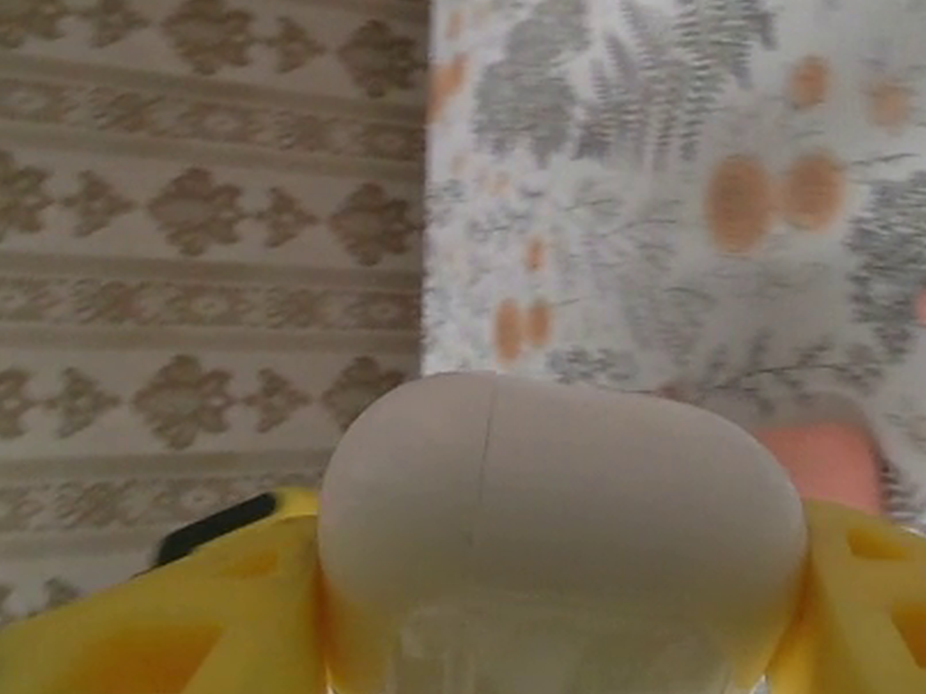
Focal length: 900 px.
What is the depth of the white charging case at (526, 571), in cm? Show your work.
Physical span ≈ 4.2 cm
Endpoints: (322, 571), (800, 571)
Apparent span = 800 - 322 = 478 px
Depth = focal length · physical span / apparent span = 900 · 4.2 / 478 = 7.9 cm
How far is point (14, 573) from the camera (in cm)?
59.5
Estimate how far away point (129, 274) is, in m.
0.654
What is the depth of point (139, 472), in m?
0.638
